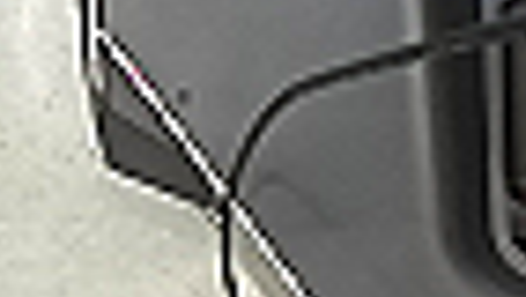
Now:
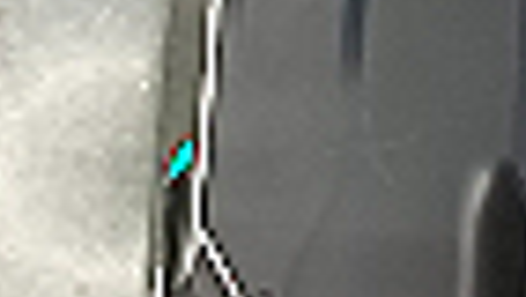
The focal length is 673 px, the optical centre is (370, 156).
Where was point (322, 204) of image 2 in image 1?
out of view
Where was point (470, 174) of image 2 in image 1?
out of view
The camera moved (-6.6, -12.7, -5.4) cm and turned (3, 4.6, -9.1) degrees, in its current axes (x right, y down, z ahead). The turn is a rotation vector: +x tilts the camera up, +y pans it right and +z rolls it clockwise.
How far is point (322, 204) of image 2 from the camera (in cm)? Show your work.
In image 1: out of view, so can't triangulate
Depth ≈ 46.1 cm
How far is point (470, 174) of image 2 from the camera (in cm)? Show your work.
In image 1: out of view, so can't triangulate
Depth ≈ 49.4 cm
